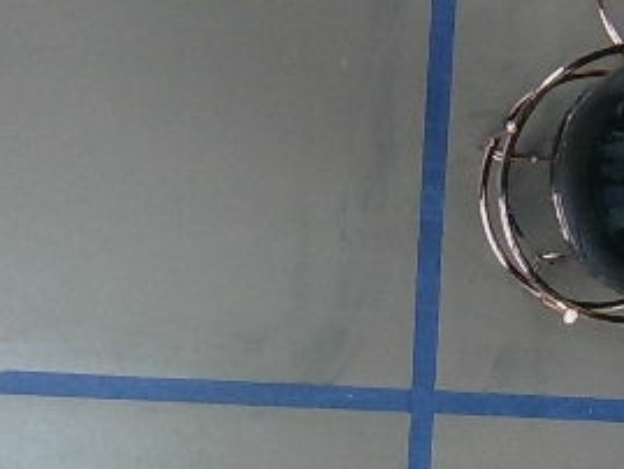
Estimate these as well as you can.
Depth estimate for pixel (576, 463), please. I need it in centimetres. About 44.2 cm.
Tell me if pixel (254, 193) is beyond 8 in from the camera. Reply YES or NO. YES.
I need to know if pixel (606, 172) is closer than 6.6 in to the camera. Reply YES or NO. NO.
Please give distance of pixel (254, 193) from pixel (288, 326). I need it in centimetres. roughly 5.6 cm
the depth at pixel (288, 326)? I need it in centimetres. About 44.8 cm from the camera.
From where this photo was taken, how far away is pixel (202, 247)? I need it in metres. Maybe 0.449 m.
